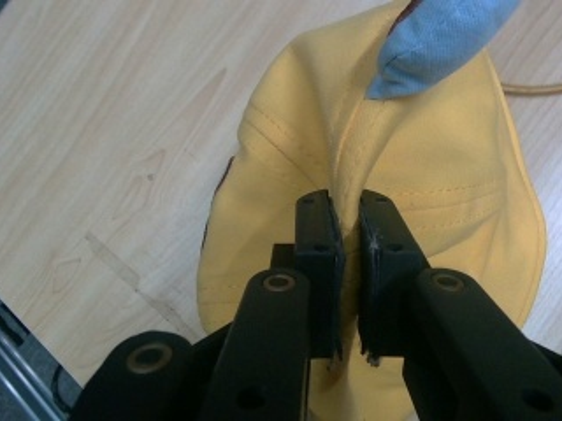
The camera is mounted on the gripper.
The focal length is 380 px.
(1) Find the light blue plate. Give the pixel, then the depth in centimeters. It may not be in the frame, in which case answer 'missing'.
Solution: missing
